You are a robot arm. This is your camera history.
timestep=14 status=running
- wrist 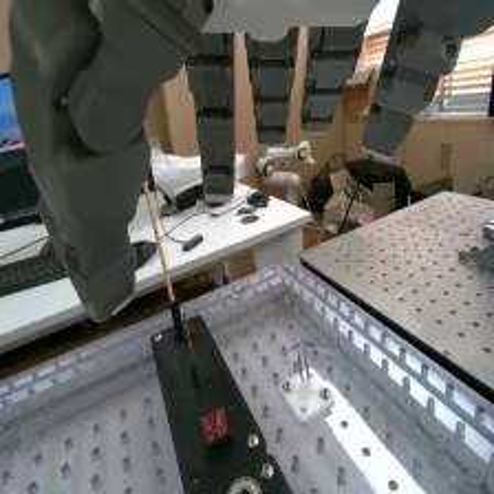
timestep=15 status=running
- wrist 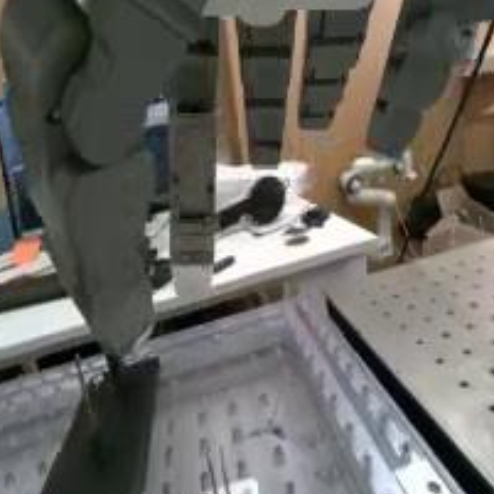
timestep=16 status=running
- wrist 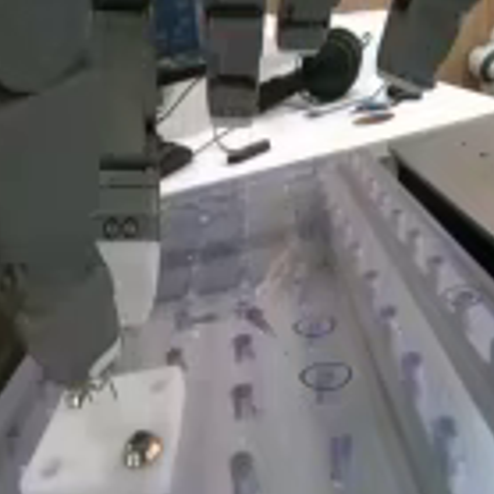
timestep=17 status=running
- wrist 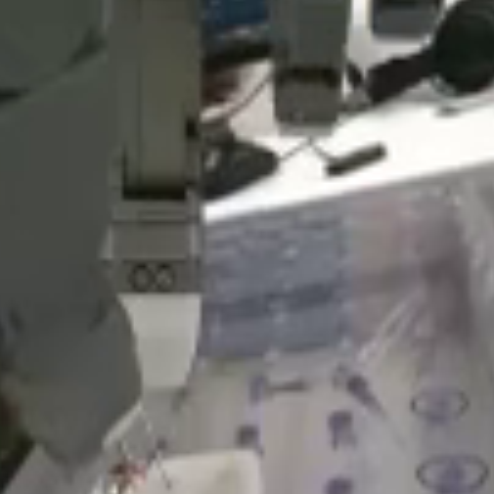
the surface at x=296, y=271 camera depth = 273mm
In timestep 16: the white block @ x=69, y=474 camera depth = 122mm
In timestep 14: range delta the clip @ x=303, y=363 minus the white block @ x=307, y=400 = 48mm
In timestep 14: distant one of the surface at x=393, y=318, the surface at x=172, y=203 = the surface at x=172, y=203
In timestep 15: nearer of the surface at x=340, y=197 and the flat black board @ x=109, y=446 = the flat black board @ x=109, y=446
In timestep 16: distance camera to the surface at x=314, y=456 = 124mm
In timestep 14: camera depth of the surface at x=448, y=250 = 460mm
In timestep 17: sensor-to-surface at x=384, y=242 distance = 279mm
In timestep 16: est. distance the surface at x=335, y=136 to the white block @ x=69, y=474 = 607mm
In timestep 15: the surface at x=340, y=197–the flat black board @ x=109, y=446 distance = 2594mm
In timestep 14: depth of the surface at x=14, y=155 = 864mm
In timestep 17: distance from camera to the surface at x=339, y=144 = 791mm
